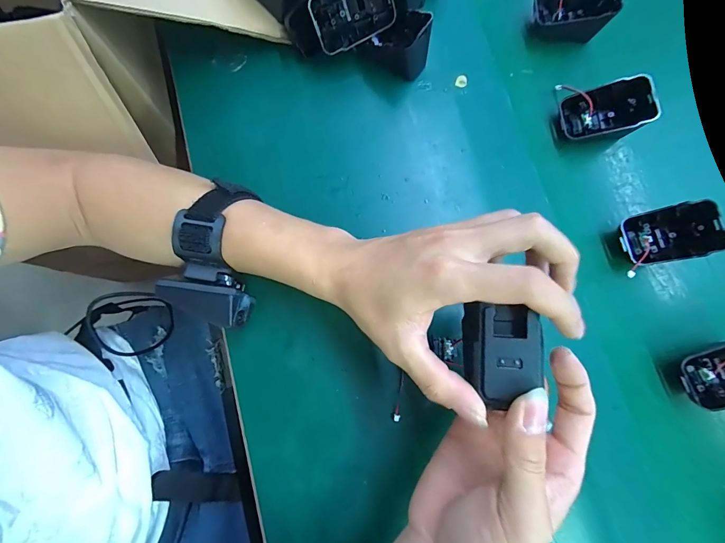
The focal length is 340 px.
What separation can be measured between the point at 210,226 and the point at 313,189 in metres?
0.106

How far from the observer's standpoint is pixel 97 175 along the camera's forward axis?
0.247 metres

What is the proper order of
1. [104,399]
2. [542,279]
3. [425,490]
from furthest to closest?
[104,399] → [425,490] → [542,279]

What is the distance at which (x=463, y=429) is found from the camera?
0.235 m

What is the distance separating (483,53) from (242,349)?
35.6cm

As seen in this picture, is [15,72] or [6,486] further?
[15,72]

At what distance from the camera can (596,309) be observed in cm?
31.5

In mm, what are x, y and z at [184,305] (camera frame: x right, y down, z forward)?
(-135, 25, 261)

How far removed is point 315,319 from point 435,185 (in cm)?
16.0

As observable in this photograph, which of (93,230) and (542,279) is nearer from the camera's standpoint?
(542,279)

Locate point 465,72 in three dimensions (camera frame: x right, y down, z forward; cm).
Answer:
(9.8, -18.9, 32.7)

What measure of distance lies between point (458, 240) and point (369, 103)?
0.194m

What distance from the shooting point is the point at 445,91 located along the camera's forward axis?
1.056ft

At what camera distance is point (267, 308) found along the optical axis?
278 mm

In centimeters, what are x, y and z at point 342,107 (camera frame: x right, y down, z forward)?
(-1.8, -15.2, 31.8)

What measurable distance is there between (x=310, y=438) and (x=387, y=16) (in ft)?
1.187

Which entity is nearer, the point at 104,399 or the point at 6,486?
the point at 6,486

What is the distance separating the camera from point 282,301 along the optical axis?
10.91 inches

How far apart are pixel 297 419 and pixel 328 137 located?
24.5 cm

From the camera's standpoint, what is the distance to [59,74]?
25.4cm

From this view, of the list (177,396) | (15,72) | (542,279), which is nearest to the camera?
(542,279)

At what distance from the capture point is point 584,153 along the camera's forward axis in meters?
0.326

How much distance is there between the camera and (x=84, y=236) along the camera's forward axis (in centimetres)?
25.4
